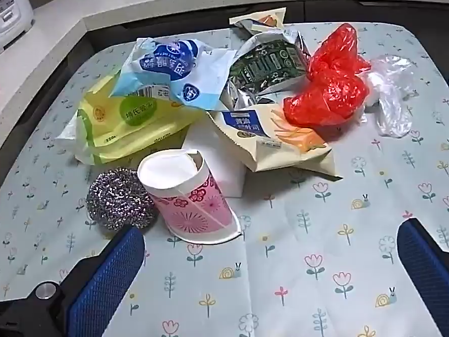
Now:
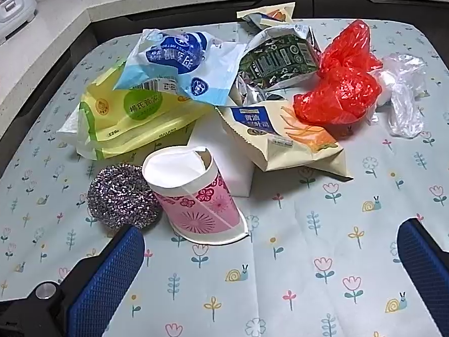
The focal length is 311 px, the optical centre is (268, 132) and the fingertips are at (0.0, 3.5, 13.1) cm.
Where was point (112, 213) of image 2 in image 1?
[110, 215]
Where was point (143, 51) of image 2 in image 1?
[136, 59]
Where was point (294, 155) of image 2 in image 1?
[283, 156]
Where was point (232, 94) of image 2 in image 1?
[223, 99]
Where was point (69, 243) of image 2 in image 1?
[69, 246]
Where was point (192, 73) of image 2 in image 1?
[184, 80]
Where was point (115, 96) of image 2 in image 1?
[111, 103]
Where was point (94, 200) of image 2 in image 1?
[93, 203]
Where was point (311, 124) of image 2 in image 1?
[300, 126]
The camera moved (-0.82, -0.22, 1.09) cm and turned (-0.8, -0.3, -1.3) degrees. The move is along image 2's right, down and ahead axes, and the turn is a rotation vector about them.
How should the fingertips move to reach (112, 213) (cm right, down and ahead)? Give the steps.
Same point in image 1: (110, 215)
Lens distortion: too large to triangulate
Estimated depth ≈ 25.2 cm
Right of the camera ≈ -14.2 cm
Down from the camera ≈ 7.4 cm
Offset = (right, down, depth) - fingertips = (-14.2, 7.4, 25.2) - (0.0, 3.5, 13.1) = (-14.2, 3.9, 12.1) cm
Between the fingers? no
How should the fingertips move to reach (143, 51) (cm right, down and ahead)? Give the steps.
Same point in image 1: (136, 59)
Lens distortion: too large to triangulate
Estimated depth ≈ 27.7 cm
Right of the camera ≈ -12.1 cm
Down from the camera ≈ -7.9 cm
Offset = (right, down, depth) - fingertips = (-12.1, -7.9, 27.7) - (0.0, 3.5, 13.1) = (-12.1, -11.4, 14.6) cm
Between the fingers? no
